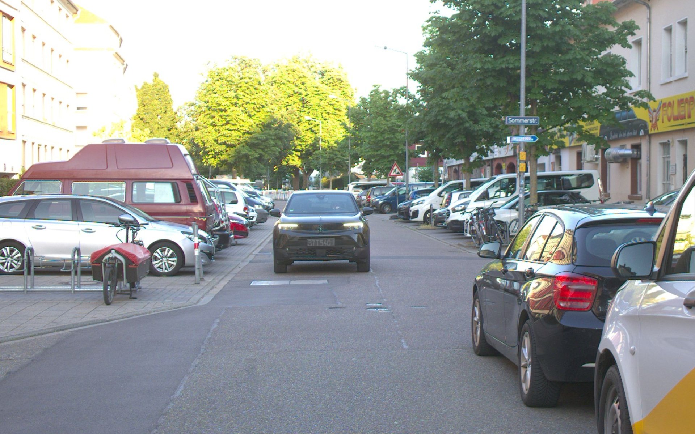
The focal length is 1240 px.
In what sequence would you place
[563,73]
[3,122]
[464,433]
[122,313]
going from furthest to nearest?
[3,122] > [563,73] > [122,313] > [464,433]

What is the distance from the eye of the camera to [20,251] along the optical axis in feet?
72.3

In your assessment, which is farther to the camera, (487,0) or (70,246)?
(487,0)

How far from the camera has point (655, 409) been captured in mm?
5524

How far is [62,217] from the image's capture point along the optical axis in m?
22.3

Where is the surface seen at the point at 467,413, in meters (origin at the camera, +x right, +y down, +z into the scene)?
(0.85, 1.39, 8.61)

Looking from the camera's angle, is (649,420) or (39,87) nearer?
(649,420)

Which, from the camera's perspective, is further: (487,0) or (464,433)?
(487,0)

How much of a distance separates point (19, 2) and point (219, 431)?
58.1 m

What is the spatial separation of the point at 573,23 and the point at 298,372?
22548 millimetres

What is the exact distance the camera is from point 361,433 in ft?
25.8

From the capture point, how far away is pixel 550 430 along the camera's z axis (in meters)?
8.06

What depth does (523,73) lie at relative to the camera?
111 ft

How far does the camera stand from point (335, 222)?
22.3 m

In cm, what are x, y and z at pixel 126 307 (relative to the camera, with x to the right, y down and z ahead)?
(-287, 124, 1629)

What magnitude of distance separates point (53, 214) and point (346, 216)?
18.4ft

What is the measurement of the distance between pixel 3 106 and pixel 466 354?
51.6m

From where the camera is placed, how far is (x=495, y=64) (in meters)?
32.0

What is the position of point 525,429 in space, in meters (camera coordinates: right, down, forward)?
(1.17, 1.40, 8.05)

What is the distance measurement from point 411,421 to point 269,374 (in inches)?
83.8

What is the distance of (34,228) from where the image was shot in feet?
72.5

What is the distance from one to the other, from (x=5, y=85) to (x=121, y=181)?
37874mm

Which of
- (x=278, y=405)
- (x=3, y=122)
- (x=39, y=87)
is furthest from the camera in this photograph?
(x=39, y=87)
